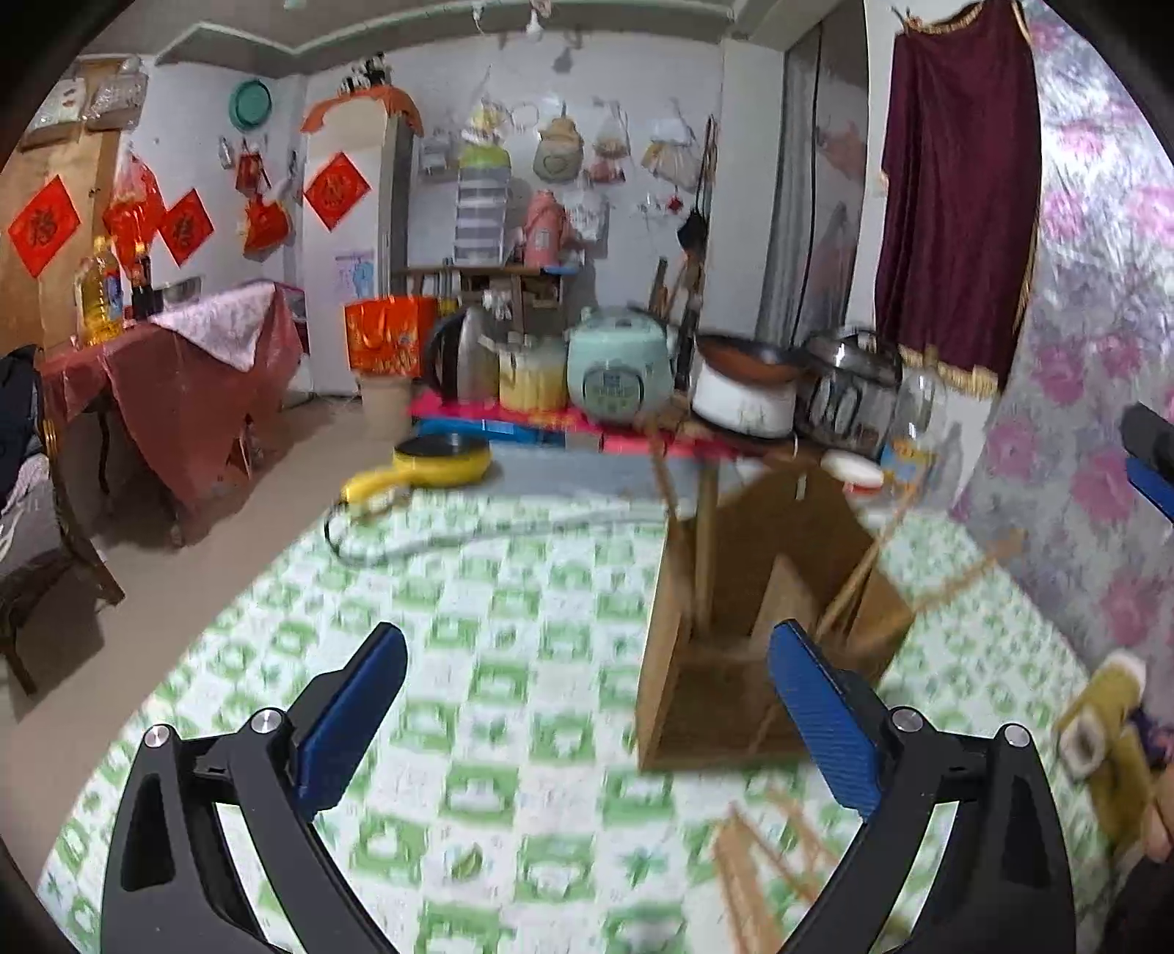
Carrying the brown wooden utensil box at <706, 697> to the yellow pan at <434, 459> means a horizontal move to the left in the frame.
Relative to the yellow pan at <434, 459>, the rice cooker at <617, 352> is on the right in the image.
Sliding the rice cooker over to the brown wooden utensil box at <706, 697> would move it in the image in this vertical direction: down.
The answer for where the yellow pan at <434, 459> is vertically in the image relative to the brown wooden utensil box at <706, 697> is up.
